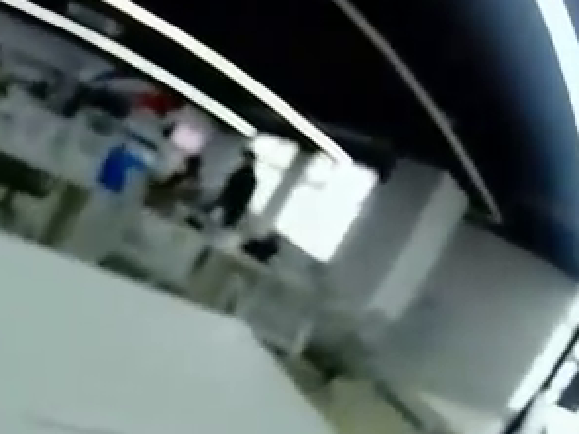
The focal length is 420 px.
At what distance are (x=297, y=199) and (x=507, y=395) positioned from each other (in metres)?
3.861

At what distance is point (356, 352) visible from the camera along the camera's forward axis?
11.470ft

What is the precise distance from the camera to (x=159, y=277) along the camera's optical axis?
243.7 cm

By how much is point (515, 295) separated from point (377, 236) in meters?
1.812

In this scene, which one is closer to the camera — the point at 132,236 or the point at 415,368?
the point at 132,236

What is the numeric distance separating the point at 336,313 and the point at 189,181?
90.72 inches

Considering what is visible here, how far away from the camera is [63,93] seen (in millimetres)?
5496

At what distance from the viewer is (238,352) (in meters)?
1.046

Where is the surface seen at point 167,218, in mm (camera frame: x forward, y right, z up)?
(2431, -722, -4)

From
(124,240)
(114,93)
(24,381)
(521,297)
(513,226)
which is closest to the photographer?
(24,381)

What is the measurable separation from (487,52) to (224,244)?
2537 mm

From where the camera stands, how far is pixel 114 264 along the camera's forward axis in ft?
7.066

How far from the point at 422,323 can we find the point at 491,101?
2766mm

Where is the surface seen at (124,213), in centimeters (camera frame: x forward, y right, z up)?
(214.9, -88.5, 3.8)

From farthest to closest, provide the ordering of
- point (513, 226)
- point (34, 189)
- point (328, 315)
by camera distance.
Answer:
point (513, 226) > point (328, 315) > point (34, 189)

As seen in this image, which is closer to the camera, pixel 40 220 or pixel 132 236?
pixel 132 236

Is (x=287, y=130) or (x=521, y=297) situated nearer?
(x=521, y=297)

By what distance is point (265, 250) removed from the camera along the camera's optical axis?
10.461 ft

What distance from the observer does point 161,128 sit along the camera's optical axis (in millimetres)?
5632

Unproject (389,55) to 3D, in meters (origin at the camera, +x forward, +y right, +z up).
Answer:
(3.090, 0.842, 1.278)

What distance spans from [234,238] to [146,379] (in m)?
2.642

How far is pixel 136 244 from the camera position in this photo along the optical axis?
2.263 meters

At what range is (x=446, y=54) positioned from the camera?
3.124m
